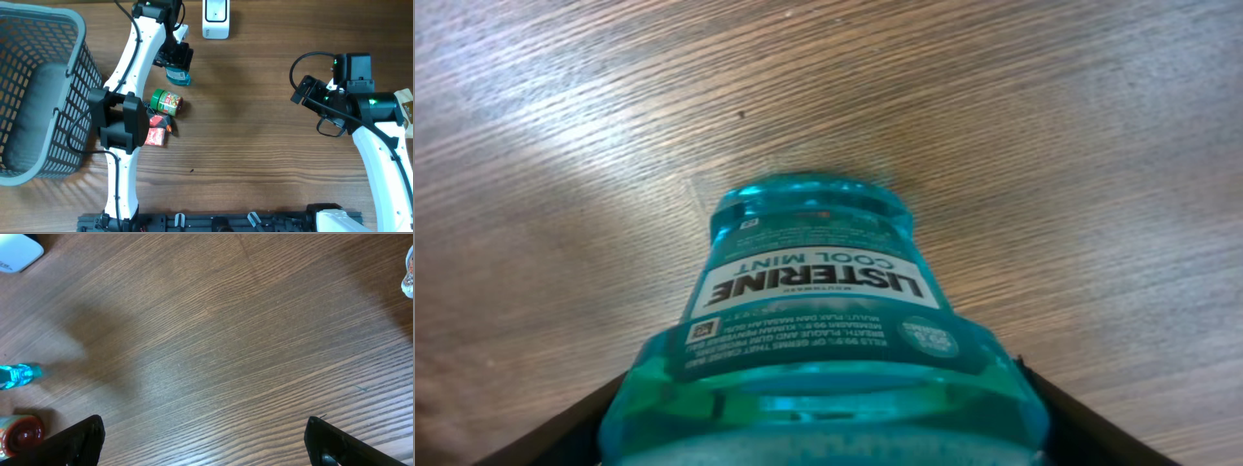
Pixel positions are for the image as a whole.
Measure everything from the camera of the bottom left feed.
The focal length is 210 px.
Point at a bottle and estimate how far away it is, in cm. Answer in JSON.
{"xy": [13, 375], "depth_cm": 33.5}
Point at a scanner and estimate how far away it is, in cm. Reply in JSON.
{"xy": [16, 253], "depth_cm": 32.3}
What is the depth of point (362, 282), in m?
0.236
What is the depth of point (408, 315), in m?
0.228
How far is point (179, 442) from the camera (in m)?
0.305
